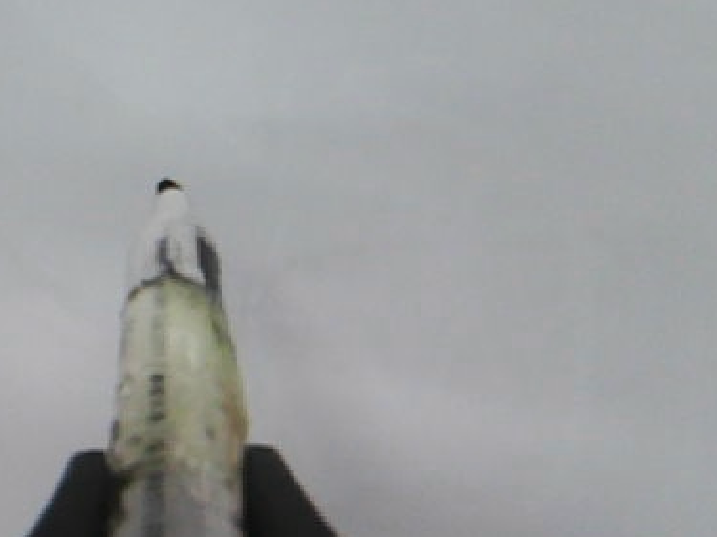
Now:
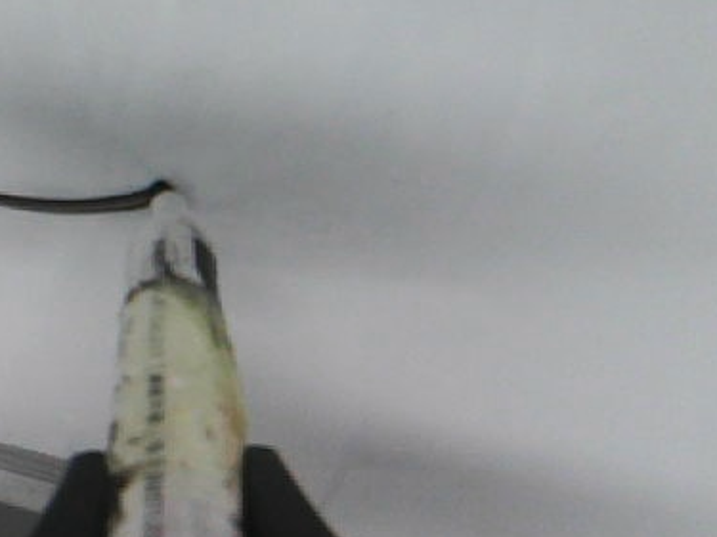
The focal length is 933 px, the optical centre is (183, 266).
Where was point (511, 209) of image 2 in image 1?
[587, 469]
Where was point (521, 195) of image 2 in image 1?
[593, 459]
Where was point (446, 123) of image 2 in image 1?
[532, 404]
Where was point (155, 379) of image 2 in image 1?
moved
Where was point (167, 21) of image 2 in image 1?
[334, 331]
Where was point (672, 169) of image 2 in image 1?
[699, 441]
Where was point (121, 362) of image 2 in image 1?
moved
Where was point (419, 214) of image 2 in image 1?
[519, 472]
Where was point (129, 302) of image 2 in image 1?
moved
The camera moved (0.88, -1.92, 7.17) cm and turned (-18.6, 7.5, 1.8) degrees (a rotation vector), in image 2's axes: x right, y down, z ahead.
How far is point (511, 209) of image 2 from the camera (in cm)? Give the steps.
Same point in image 1: (587, 469)
Lens distortion: small
With the camera's turn undone = (587, 469) rotated by (18.6, -7.5, -1.8) degrees = (445, 150)
Disparity in x = 445 − 511 = -66 px
Pixels from centre = 445 − 183 = 262 px
Depth = (focal length × move right − pixels from centre × move ahead) / disparity = (933 × 0.88 − 262 × 7.17) / (-66) = (821.04 − 1878.54) / (-66) = -1057.5 / (-66) = 16.0 cm
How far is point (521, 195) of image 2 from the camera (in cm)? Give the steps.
Same point in image 1: (593, 459)
Lens distortion: small
With the camera's turn undone = (593, 459) rotated by (18.6, -7.5, -1.8) degrees = (451, 140)
Disparity in x = 451 − 521 = -70 px
Pixels from centre = 451 − 183 = 268 px
Depth = (focal length × move right − pixels from centre × move ahead) / disparity = (933 × 0.88 − 268 × 7.17) / (-70) = (821.04 − 1921.56) / (-70) = -1100.52 / (-70) = 15.7 cm
